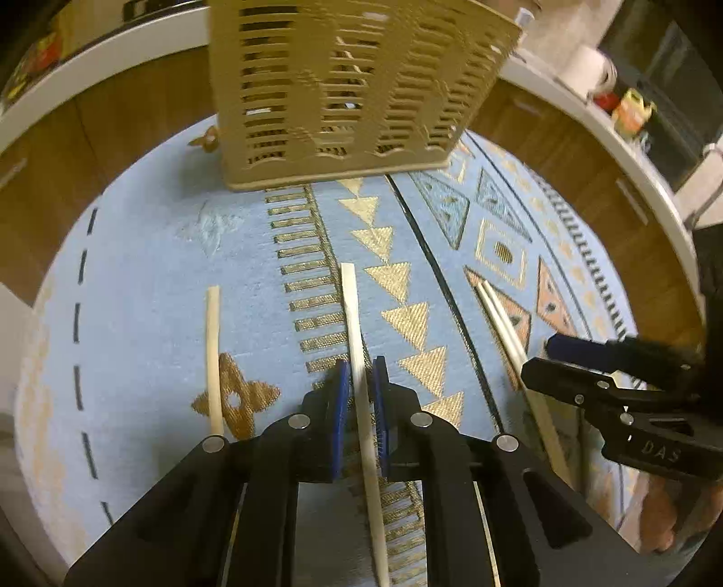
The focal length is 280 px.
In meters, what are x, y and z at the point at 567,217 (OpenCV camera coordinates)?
(0.233, -0.092, 0.241)

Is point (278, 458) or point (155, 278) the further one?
point (155, 278)

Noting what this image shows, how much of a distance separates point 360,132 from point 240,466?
180 mm

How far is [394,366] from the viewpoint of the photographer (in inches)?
5.46

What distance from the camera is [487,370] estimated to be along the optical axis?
14.8cm

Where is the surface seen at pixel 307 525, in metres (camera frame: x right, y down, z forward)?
(-0.025, 0.106, 0.097)

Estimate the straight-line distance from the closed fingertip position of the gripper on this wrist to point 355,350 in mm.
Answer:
11

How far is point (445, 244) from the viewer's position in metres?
0.178

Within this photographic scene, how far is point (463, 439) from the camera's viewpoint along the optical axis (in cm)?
7.0

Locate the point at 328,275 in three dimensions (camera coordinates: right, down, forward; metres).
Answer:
(-0.018, -0.013, 0.151)

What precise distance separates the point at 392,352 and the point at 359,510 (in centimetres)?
8.3

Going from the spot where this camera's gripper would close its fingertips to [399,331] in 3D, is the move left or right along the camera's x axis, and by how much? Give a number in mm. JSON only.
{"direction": "right", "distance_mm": 20}

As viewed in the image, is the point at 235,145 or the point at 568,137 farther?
the point at 568,137

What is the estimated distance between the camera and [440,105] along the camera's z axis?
148 millimetres

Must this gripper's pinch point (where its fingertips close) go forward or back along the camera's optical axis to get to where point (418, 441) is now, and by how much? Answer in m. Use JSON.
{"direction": "back", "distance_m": 0.056}

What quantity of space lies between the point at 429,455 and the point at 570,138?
90.9 centimetres

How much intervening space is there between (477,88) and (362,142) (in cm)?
9.4

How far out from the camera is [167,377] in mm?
111

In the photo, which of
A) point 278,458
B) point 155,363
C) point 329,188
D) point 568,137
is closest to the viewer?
point 278,458

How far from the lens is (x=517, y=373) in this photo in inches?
5.95

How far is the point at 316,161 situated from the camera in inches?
6.46

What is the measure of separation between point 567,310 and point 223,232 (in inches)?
10.25

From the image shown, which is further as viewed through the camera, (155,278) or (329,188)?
(329,188)

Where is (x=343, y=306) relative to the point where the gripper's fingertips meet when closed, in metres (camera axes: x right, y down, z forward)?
(-0.009, -0.031, 0.015)

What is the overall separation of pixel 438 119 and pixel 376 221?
0.089 metres

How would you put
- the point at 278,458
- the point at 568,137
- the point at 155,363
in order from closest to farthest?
the point at 278,458 < the point at 155,363 < the point at 568,137

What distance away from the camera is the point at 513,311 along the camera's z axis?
0.555 ft
